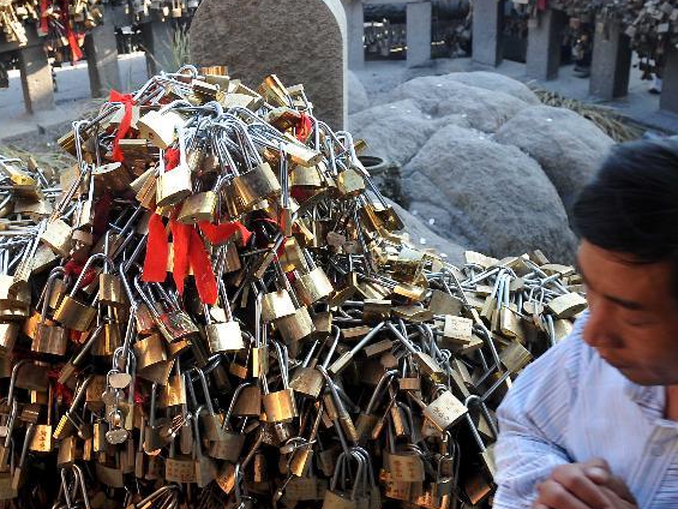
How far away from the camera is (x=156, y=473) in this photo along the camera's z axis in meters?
1.93

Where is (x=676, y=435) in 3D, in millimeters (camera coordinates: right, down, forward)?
(402, 216, 1071)

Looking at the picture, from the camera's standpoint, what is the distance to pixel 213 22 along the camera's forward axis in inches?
187

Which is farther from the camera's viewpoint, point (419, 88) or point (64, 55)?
point (64, 55)

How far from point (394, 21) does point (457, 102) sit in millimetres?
5965

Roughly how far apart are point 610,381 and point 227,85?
144 centimetres

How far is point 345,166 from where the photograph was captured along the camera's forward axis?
7.21ft

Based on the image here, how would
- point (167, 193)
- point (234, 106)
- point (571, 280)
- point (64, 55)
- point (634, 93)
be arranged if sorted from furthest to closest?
point (634, 93) → point (64, 55) → point (571, 280) → point (234, 106) → point (167, 193)

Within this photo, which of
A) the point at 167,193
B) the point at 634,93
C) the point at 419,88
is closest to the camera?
the point at 167,193

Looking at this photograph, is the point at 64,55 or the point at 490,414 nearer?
the point at 490,414

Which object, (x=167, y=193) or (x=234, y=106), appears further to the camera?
(x=234, y=106)

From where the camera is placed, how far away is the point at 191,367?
187 cm

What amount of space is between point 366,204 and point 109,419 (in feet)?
2.63

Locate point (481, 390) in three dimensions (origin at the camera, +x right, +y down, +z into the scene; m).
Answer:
(0.32, 0.31, 2.02)

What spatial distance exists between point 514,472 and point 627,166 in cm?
47

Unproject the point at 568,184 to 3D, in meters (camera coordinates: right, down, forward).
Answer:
(1.54, -0.47, 6.06)

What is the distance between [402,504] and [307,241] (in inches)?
24.7

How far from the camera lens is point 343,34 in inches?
188

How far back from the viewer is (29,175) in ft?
8.33

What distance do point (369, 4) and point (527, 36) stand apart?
2.11m

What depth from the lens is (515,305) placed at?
2.21 metres

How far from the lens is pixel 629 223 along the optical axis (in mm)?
972

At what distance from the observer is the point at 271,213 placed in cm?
188
